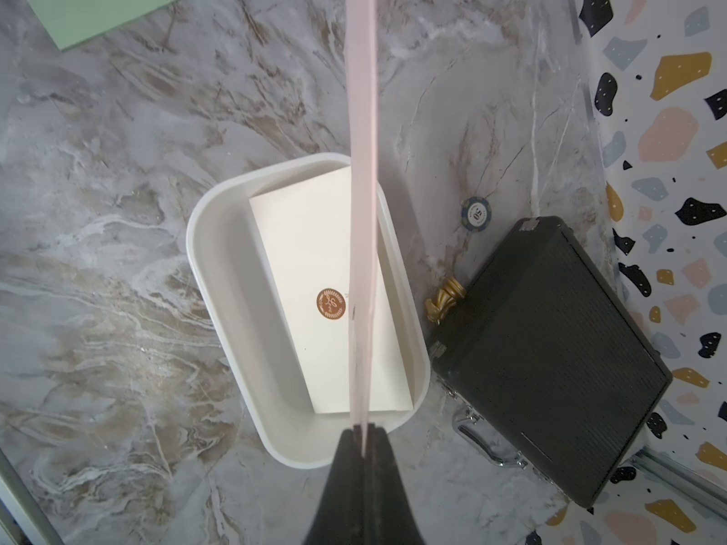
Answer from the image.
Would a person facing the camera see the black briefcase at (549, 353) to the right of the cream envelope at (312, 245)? No.
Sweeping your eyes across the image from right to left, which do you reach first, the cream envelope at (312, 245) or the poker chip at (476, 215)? The poker chip.
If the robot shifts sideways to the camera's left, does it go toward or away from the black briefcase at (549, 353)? Away from.
